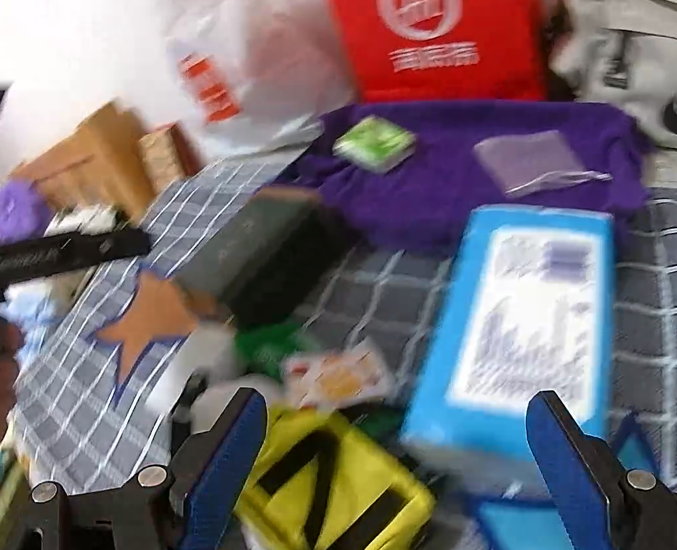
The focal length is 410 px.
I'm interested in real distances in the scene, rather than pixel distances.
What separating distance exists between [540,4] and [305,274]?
16.47 inches

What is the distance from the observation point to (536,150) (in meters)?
0.353

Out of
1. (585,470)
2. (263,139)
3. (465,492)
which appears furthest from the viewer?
(263,139)

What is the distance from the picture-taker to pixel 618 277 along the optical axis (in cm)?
23.8

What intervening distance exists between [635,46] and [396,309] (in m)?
0.350

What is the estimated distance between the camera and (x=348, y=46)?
0.452 meters

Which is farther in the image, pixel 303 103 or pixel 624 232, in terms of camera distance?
pixel 303 103

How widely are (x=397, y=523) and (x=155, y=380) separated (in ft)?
0.823

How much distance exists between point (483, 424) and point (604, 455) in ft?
0.299

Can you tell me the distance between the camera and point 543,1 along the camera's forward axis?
1.216 ft

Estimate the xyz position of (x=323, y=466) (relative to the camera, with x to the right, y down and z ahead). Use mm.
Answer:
(-10, 95, 188)

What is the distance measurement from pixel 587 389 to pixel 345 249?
9.54 inches

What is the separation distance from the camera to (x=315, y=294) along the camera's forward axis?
0.333 m

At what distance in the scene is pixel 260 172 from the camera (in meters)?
0.527

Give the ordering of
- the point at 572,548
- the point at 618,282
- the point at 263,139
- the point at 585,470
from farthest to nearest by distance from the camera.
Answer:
the point at 263,139
the point at 618,282
the point at 572,548
the point at 585,470

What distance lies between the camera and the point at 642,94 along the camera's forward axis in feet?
0.956

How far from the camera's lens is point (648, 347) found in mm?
196

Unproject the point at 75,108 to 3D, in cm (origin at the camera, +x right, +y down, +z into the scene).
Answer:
(-85.0, -52.0, 102.0)

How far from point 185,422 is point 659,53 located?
0.505 metres

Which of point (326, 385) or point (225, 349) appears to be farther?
point (225, 349)

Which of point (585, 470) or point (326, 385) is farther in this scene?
point (326, 385)

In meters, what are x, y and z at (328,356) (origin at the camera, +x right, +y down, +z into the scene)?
(-0.007, 0.055, 0.272)

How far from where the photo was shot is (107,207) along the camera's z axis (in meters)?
1.222
